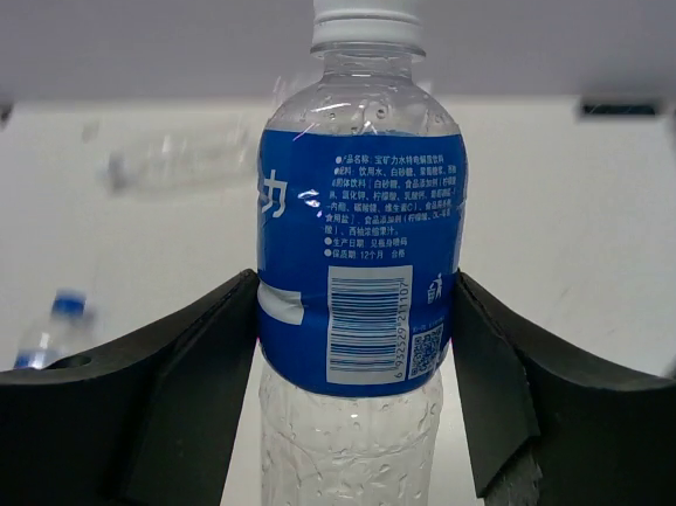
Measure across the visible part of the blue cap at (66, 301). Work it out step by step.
Real size ≈ 3.2 cm
Edge pixels: (54, 300), (84, 304)
Size in pixels = √((84 − 54)² + (304 − 300)²) = 30 px
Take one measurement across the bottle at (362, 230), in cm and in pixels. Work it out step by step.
Real size ≈ 5.4 cm
Edge pixels: (259, 229), (461, 231)
Size in pixels = √((461 − 259)² + (231 − 229)²) = 202 px
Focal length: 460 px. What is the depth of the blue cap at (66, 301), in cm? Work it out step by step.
Distance from the camera = focal length × real size / size in pixels = 460 × 3.2 / 30 = 49.1 cm
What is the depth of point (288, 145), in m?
0.109
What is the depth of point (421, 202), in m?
0.110
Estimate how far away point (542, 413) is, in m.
0.068
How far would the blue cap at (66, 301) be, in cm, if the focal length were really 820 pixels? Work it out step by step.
Distance from the camera = focal length × real size / size in pixels = 820 × 3.2 / 30 = 87.5 cm
